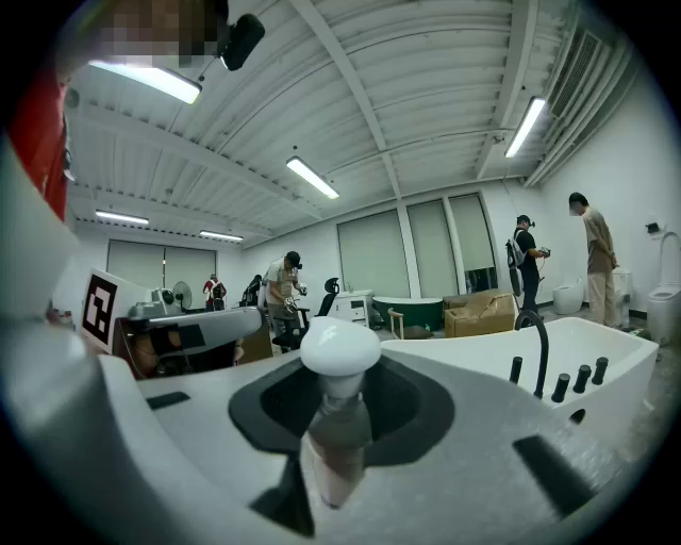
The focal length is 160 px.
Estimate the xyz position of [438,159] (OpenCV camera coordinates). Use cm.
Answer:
(164.4, -187.0, 215.8)

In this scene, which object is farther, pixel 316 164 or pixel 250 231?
pixel 250 231

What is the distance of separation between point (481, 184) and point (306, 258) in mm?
4498

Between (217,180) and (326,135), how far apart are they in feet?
6.41

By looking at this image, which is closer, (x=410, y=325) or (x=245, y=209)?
(x=410, y=325)

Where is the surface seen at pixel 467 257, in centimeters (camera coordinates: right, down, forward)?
(251.9, -25.2, 273.3)

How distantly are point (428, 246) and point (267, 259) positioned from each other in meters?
4.66

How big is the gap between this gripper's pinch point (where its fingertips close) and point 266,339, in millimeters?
1692

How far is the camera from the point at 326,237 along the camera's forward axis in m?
4.09

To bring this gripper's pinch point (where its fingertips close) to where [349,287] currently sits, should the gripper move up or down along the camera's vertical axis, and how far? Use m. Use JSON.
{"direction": "down", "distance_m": 0.377}

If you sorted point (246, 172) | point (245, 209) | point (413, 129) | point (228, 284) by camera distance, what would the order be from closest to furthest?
point (413, 129) < point (246, 172) < point (245, 209) < point (228, 284)

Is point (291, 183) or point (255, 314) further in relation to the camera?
point (291, 183)

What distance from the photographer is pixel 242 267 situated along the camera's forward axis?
5.51 m

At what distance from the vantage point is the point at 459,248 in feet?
9.01

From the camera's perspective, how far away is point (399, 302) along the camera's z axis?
8.811 ft

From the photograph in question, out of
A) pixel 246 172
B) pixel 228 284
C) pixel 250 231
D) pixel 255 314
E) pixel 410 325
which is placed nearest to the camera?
pixel 255 314

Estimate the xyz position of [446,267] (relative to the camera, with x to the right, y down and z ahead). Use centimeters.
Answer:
(211.5, -3.9, 291.6)

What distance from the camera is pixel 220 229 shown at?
13.296 ft

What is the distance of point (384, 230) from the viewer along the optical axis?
352.6 centimetres

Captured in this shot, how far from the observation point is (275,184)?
101.57 inches

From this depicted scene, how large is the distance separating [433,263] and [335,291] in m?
2.33

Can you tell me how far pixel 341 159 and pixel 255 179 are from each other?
4.586 feet

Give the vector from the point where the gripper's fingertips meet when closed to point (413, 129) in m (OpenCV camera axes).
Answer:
(0.960, -1.919, 1.521)

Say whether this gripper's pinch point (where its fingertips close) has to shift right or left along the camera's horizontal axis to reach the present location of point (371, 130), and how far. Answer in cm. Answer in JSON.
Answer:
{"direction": "right", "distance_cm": 37.0}

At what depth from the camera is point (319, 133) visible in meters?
1.68

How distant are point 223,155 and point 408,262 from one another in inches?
145.23

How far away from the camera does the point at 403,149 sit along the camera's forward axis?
2009mm
